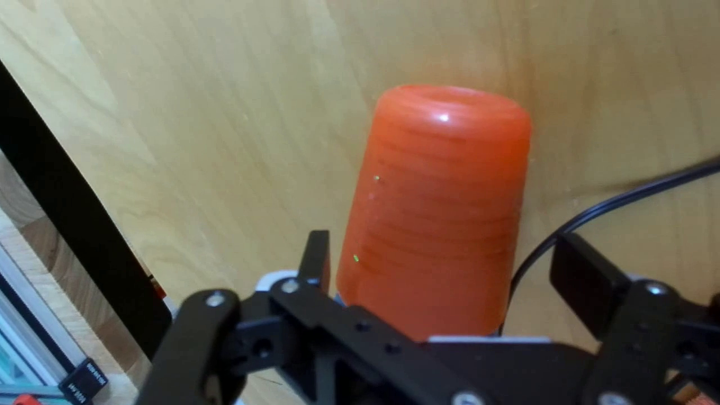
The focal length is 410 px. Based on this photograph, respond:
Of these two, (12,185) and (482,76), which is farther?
(12,185)

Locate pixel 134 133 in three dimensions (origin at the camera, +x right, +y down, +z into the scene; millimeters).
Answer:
(-133, -42, 241)

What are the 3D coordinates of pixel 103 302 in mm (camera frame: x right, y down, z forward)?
(-274, 103, 435)

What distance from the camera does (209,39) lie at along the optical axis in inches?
7.85

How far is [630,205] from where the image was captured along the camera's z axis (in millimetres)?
182

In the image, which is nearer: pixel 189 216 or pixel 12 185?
pixel 189 216

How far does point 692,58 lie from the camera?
0.15 metres

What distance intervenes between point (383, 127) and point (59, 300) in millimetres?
423

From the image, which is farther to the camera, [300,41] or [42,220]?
[42,220]

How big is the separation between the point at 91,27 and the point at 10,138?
252 mm

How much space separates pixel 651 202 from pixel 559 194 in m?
0.04

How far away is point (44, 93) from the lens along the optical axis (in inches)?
9.67

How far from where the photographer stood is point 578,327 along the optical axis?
0.22 meters

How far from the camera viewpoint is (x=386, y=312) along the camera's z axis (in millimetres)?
154

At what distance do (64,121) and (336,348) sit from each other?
0.25 m

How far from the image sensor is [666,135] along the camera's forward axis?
16.5cm

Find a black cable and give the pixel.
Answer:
[618, 200]

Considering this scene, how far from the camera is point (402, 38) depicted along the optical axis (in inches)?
6.89
